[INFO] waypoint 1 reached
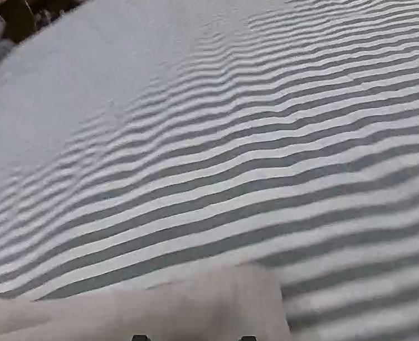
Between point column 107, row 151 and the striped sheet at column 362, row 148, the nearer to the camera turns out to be the striped sheet at column 362, row 148.
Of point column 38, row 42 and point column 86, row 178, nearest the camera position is point column 86, row 178.
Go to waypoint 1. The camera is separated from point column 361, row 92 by 23.7 cm.
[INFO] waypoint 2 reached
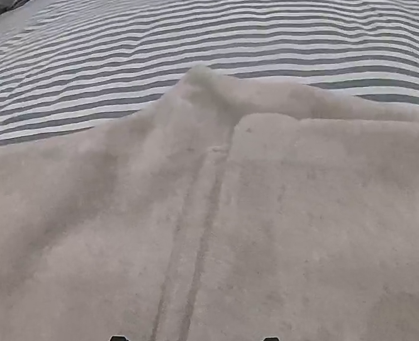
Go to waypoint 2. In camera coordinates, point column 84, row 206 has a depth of 20.3 cm.
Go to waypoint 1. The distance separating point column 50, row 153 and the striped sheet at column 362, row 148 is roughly 29.5 cm.
